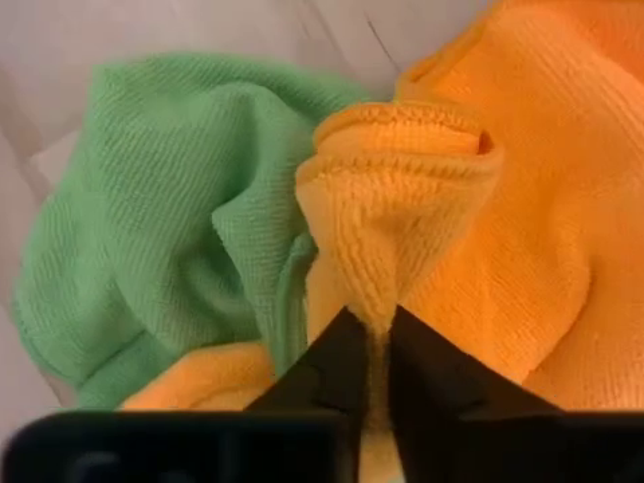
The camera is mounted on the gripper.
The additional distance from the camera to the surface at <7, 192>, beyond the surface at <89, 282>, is 33 mm.
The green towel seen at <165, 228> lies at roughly 138 mm from the camera.
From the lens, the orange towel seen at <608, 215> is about 130 mm away.
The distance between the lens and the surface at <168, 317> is 144 mm.
